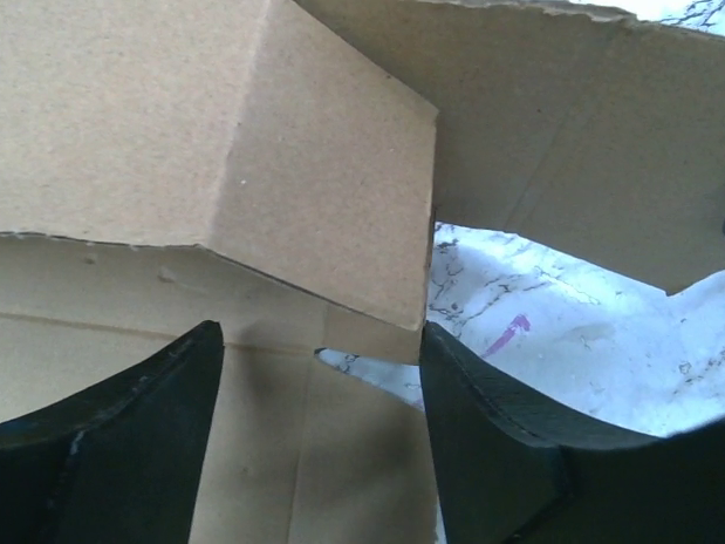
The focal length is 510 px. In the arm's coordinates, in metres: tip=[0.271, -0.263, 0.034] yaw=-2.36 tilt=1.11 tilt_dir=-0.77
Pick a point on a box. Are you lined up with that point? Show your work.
Box: pixel (146, 156)
Going straight down, the gripper lands at: (318, 332)
Gap right in the picture ≈ -0.018 m
Gap up in the picture ≈ 0.017 m
Picture right, in the arm's axes = (cos(yaw), sin(yaw)) = (cos(-2.36), sin(-2.36)) = (-0.710, -0.704)
Picture up, in the arm's axes = (-sin(yaw), cos(yaw)) = (0.704, -0.710)
Move = gap right * picture right + gap up * picture up = -0.018 * (-0.710, -0.704) + 0.017 * (0.704, -0.710) = (0.025, 0.001) m
Goal = tip + move = (0.271, -0.263) + (0.025, 0.001) = (0.296, -0.262) m
Distance to move = sqrt(0.025^2 + 0.001^2) = 0.025 m
Lined up (within 0.02 m)? 0.025 >= 0.02, so no
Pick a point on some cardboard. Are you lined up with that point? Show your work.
Cardboard: pixel (616, 115)
Going straight down, the gripper lands at: (318, 332)
Gap right in the picture ≈ 0.060 m
Gap up in the picture ≈ 0.032 m
Picture right, in the arm's axes = (cos(yaw), sin(yaw)) = (cos(-2.36), sin(-2.36)) = (-0.710, -0.704)
Picture up, in the arm's axes = (-sin(yaw), cos(yaw)) = (0.704, -0.710)
Move = gap right * picture right + gap up * picture up = 0.060 * (-0.710, -0.704) + 0.032 * (0.704, -0.710) = (-0.020, -0.065) m
Goal = tip + move = (0.271, -0.263) + (-0.020, -0.065) = (0.251, -0.328) m
Distance to move = sqrt((-0.020)^2 + (-0.065)^2) = 0.068 m
Lined up (within 0.02 m)? 0.068 >= 0.02, so no
